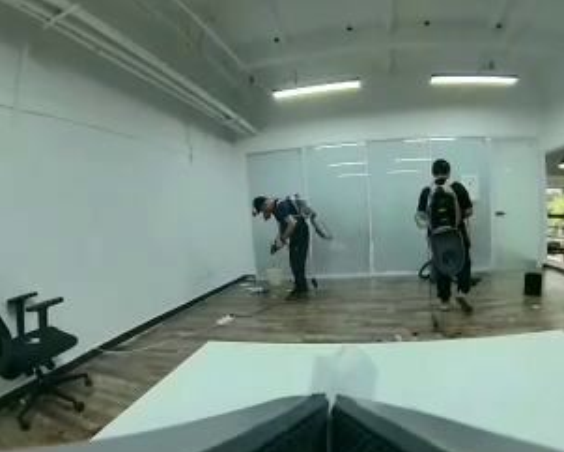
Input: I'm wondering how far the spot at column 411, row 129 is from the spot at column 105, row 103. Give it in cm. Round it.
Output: 432 centimeters
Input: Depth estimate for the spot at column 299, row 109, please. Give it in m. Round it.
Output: 4.95 meters
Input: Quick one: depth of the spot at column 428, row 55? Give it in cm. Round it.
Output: 376 centimeters
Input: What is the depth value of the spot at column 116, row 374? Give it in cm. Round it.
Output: 195 centimeters
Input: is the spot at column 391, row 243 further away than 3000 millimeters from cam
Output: Yes
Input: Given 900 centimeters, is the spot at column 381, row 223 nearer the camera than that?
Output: Yes
